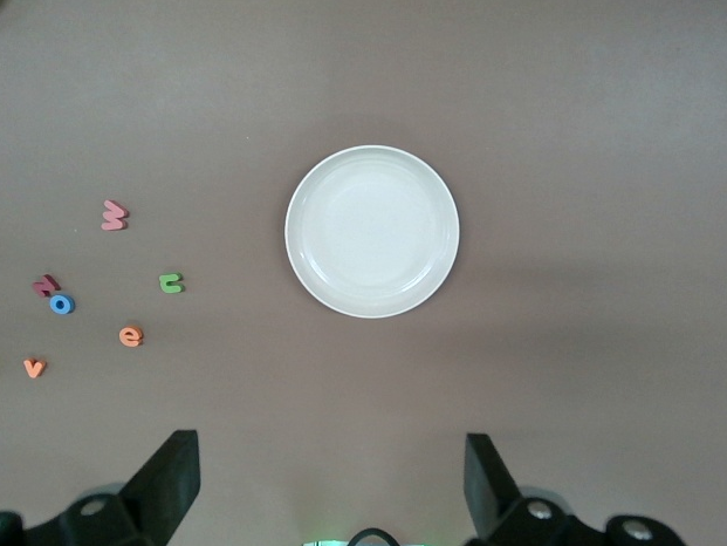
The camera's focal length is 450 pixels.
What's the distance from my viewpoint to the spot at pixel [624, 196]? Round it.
53 cm
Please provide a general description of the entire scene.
A round white plate rests on a plain greyish-brown surface, with several small colourful letters scattered to its left. Two black gripper parts extend into view from the bottom corners, and part of a dark curved object is visible at the bottom edge between them.
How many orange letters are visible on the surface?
Two orange letters
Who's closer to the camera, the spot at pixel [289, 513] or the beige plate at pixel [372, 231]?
the beige plate at pixel [372, 231]
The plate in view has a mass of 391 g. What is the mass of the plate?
391 g
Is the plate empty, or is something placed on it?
The plate is empty.
